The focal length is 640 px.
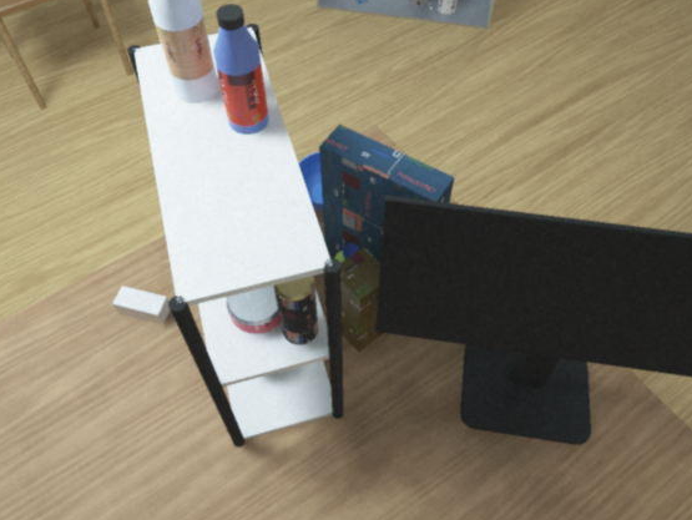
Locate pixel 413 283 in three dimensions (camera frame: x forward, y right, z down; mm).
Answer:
(896, 94, 33)

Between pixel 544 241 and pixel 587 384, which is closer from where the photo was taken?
pixel 544 241

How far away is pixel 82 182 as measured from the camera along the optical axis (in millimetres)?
2423

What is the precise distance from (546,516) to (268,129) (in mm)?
737

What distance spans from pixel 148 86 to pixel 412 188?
408 millimetres

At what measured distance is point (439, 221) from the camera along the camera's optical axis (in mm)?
772

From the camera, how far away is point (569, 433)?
1082 millimetres

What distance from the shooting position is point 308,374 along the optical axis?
1.141 meters

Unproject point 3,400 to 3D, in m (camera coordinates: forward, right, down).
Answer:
(1.129, -0.603, 0.248)

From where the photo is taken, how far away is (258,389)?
1126 mm

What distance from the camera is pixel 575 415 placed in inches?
43.26

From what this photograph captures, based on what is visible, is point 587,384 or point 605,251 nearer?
point 605,251

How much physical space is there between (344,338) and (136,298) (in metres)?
0.395

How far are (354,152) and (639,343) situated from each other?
0.514 meters

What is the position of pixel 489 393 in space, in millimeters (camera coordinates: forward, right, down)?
(1122, 251, 233)

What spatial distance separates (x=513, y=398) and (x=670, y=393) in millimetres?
1094

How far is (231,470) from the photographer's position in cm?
105.9

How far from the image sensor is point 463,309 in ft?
3.059

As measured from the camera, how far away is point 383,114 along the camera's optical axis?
262.0 cm

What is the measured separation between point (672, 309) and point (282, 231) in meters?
0.523
